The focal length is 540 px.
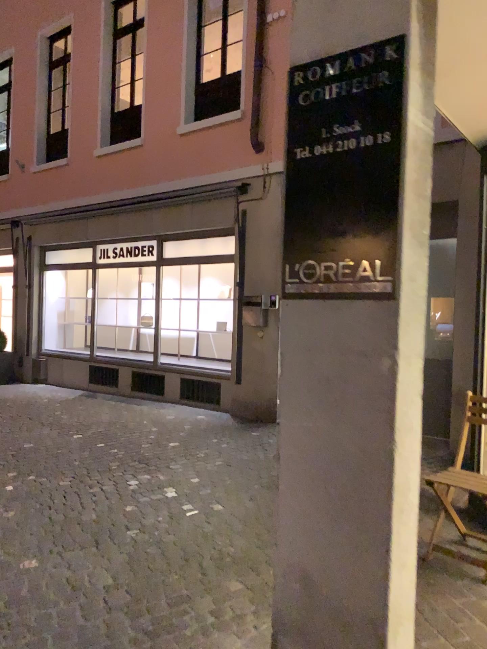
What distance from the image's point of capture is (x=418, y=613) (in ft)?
7.43

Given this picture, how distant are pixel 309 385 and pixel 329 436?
5.7 inches

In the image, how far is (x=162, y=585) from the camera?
264 centimetres

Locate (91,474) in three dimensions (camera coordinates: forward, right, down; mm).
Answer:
(4434, -1249, 1295)

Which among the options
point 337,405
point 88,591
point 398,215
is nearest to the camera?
point 398,215

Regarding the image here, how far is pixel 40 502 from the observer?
12.5 ft

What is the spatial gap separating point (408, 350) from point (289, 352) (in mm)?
338

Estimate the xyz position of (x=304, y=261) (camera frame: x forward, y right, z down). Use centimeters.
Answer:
(148, 17, -16)

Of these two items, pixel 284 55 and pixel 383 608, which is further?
pixel 284 55

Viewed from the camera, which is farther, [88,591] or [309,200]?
[88,591]

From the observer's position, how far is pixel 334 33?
4.75 feet

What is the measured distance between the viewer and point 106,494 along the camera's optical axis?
13.0 feet

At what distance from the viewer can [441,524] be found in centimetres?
311

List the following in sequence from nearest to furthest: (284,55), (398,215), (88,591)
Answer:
1. (398,215)
2. (284,55)
3. (88,591)

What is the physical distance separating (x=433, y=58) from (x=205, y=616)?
2.41 metres

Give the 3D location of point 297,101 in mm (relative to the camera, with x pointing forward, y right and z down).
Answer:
(1533, 155, -617)

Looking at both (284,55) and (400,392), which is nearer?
(400,392)

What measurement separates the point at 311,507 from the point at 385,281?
25.3 inches

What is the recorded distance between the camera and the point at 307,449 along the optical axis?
1.48 meters

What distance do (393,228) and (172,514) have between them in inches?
112

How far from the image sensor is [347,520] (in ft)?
4.62

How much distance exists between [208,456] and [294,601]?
3569 mm

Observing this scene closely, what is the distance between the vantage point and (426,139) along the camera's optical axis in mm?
1352
